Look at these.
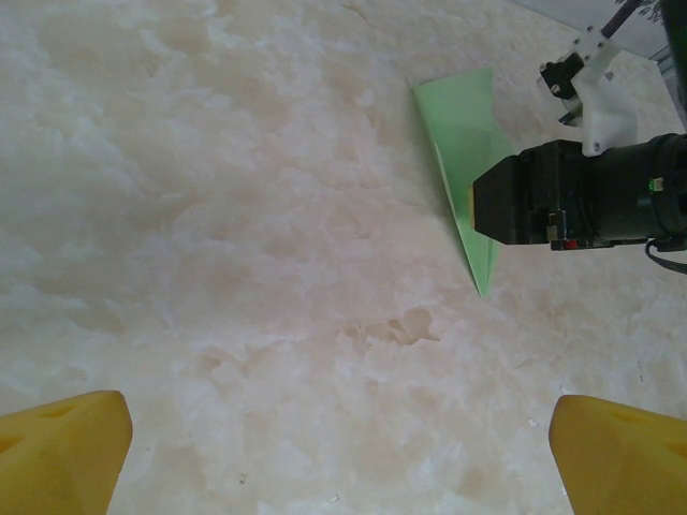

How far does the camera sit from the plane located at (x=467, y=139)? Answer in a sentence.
The camera sees the plane located at (x=467, y=139) at a depth of 40.0 centimetres.
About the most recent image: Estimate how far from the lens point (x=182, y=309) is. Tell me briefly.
The camera is separated from point (x=182, y=309) by 24.9 centimetres.
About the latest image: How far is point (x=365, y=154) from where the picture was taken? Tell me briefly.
Along the camera's viewing axis, point (x=365, y=154) is 35.2 centimetres out.
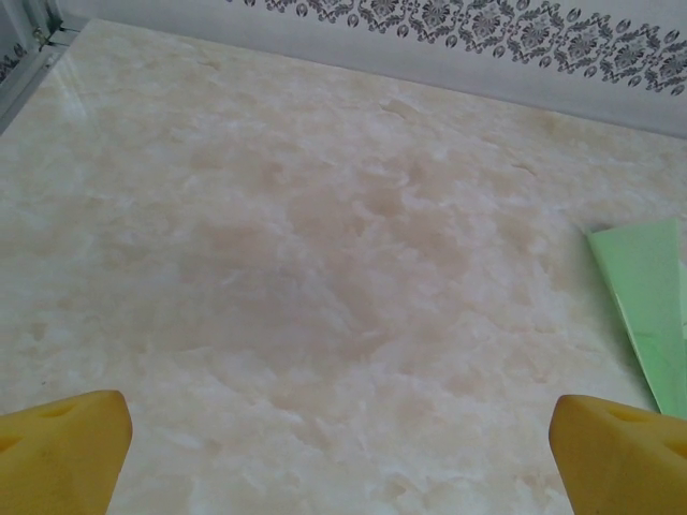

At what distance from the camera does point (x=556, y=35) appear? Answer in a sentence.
From the look of it, point (x=556, y=35) is 48.3 centimetres from the camera.
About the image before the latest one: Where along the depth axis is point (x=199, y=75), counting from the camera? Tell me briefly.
Point (x=199, y=75) sits 30.8 centimetres from the camera.
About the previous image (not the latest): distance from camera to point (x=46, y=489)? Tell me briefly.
From the lens, point (x=46, y=489) is about 7.0 centimetres away.
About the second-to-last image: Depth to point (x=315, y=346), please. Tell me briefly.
The camera is separated from point (x=315, y=346) by 27.8 centimetres.
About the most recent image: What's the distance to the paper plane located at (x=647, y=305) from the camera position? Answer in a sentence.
The estimated depth of the paper plane located at (x=647, y=305) from the camera is 38.0 centimetres.
